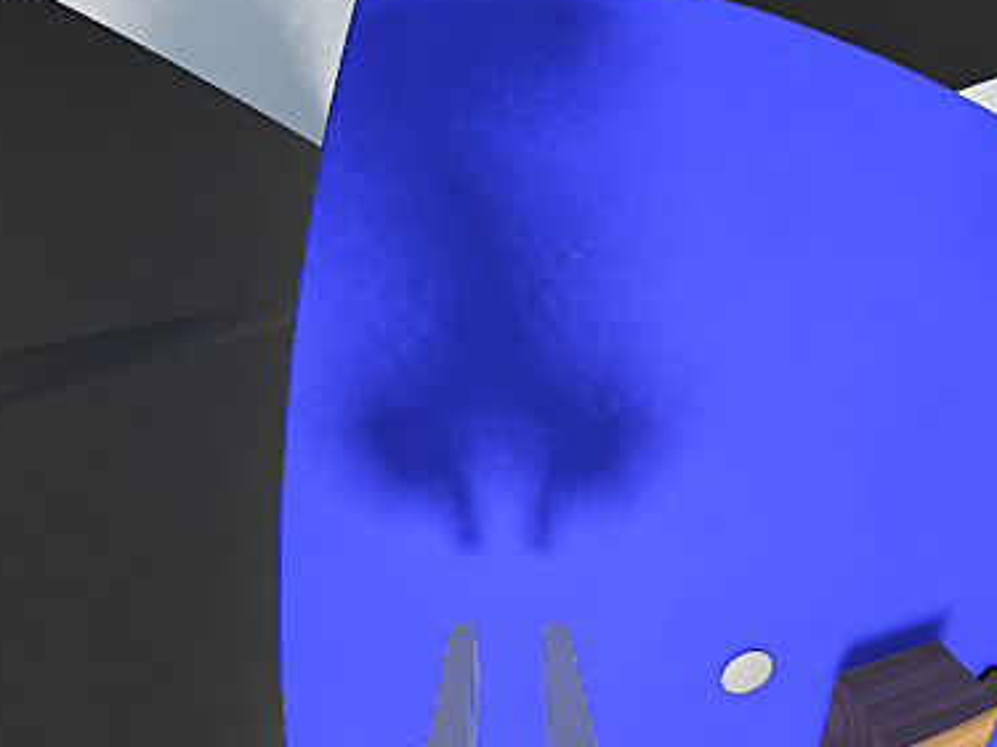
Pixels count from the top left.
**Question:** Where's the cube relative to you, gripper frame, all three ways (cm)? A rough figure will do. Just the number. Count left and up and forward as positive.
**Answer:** -13, -6, 0

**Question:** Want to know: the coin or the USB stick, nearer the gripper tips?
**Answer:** coin

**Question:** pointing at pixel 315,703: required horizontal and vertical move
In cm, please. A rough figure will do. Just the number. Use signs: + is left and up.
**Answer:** 7, -7

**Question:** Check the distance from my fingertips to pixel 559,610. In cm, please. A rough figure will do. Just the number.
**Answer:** 5

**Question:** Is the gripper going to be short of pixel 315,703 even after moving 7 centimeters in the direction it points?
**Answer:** No.

